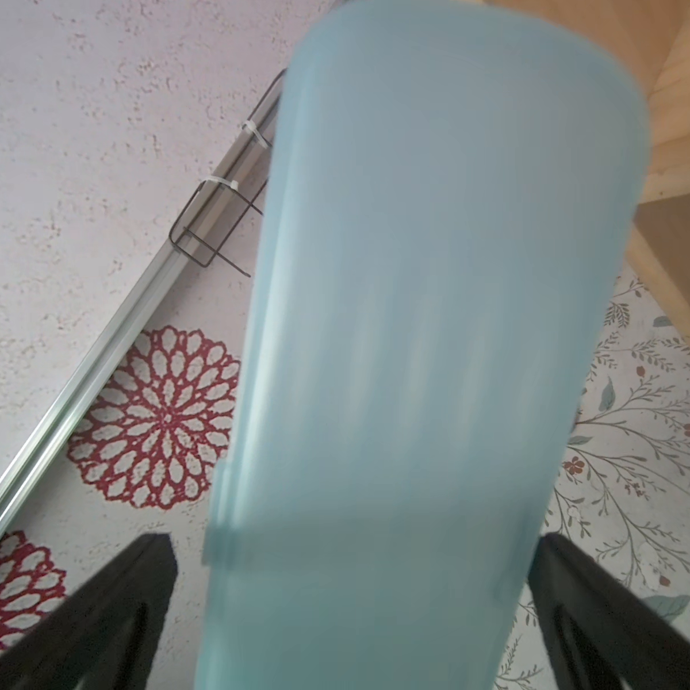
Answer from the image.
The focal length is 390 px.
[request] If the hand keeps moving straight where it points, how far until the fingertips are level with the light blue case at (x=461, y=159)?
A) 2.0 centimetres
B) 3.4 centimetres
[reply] A)
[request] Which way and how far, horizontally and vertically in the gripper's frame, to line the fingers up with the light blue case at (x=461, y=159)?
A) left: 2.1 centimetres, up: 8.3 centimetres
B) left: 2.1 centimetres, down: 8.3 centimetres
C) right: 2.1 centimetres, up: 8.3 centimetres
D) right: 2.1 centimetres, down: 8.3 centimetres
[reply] C)
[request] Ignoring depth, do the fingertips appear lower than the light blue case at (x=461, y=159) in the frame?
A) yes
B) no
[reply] A)
